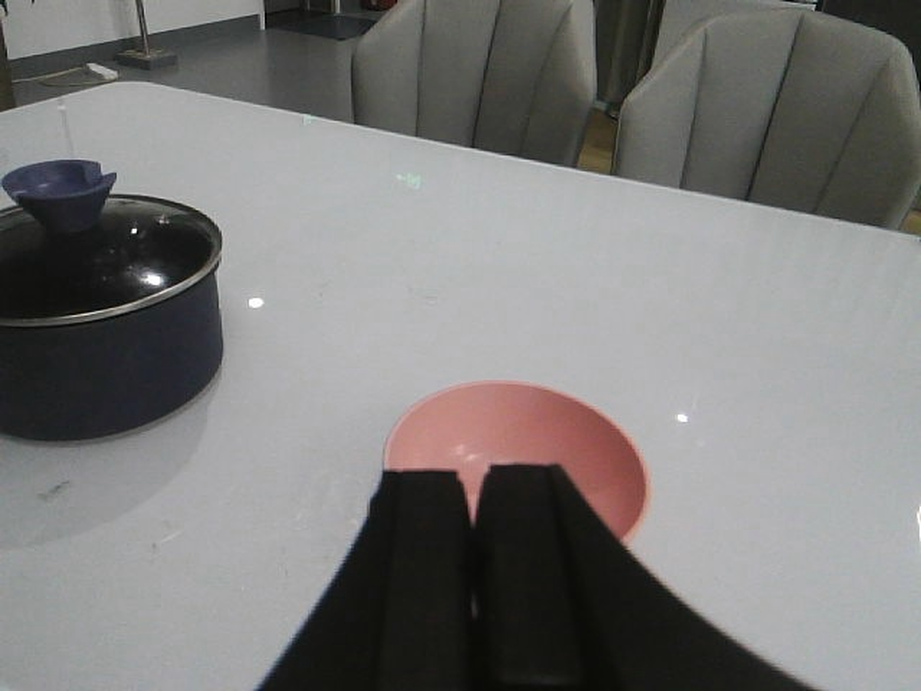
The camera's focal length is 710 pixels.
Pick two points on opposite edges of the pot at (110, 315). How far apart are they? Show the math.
Actual size ≈ 15.6 cm
Opposite edges: (111, 174), (111, 434)
Size in the image = 434 - 174 = 260 px
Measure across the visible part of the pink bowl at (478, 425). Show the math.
Actual size ≈ 13.1 cm
Opposite edges: (392, 432), (645, 471)
Size in the image = sqrt((645 - 392)^2 + (471 - 432)^2) = 256 px
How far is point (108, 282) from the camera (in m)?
0.408
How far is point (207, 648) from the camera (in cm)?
32.3
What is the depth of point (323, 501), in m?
0.400
